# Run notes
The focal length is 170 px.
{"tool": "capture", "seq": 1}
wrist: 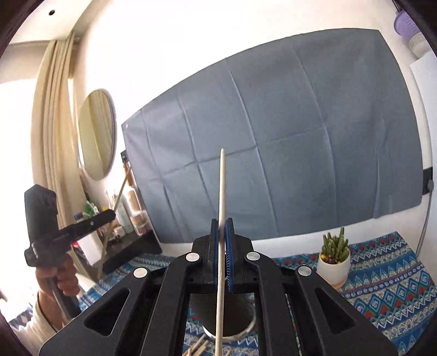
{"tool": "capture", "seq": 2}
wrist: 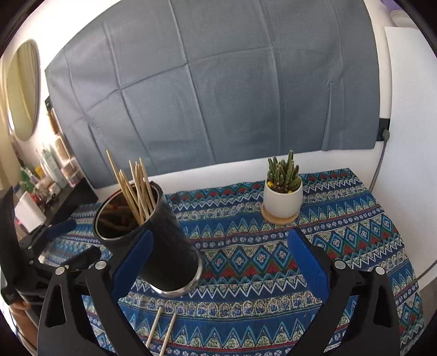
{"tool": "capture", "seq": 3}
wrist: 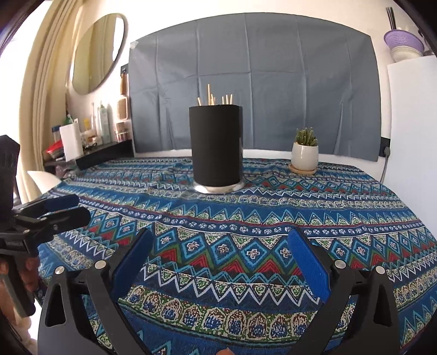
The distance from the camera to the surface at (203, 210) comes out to 0.263m.
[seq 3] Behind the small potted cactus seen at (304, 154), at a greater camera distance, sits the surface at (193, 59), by 0.167m.
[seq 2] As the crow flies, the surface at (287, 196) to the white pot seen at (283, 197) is 0.009m.
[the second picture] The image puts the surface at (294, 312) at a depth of 0.168m.
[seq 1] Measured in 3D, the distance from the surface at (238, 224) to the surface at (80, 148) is 1.286m.
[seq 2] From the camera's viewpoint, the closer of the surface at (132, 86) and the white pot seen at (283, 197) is the white pot seen at (283, 197).
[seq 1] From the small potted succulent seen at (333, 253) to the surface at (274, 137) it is 0.330m.
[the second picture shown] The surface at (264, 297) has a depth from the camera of 0.201m.
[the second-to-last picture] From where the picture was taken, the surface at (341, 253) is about 0.214m away.
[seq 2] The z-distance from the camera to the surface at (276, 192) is 0.272m.
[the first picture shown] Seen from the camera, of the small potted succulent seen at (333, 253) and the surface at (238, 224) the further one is the surface at (238, 224).
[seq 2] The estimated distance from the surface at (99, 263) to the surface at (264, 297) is 0.229m.
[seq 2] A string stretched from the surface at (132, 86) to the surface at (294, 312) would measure 0.596m.
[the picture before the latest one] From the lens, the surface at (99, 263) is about 0.063m away.
